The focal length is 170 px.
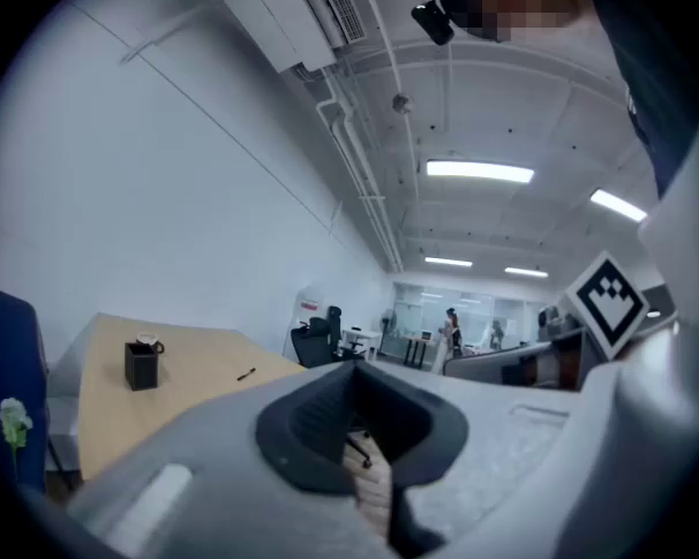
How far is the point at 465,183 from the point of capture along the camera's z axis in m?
2.71

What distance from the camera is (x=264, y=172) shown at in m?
1.32

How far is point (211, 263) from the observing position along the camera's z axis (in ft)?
3.49

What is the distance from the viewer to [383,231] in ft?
11.02

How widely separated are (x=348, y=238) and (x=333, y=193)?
0.88 meters

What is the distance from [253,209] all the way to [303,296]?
42.93 inches

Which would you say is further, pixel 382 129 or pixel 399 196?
pixel 399 196

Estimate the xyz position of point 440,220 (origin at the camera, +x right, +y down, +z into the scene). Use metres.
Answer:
(2.349, -1.526, 4.107)

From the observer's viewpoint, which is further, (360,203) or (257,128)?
(360,203)

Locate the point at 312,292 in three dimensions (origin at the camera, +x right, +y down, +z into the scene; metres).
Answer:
(-0.433, 0.147, 1.985)

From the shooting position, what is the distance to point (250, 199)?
1.27 meters

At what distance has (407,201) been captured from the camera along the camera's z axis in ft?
12.05

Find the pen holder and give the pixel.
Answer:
(143,365)

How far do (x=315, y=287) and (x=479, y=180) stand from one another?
133.76 inches

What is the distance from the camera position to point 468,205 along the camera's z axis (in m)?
3.12

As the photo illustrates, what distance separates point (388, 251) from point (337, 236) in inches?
77.36

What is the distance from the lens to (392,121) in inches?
73.74
